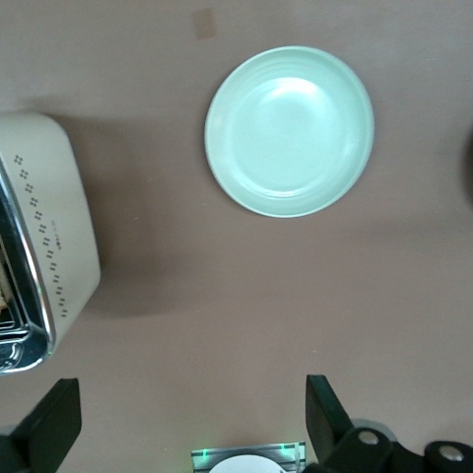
Fill the blank with left or right so the sentence is incorrect for the camera view: 'The gripper is not to the ___ of the toaster.'
Right
Which half of a mirrored copy of this photo contains the toaster, left or right?
Right
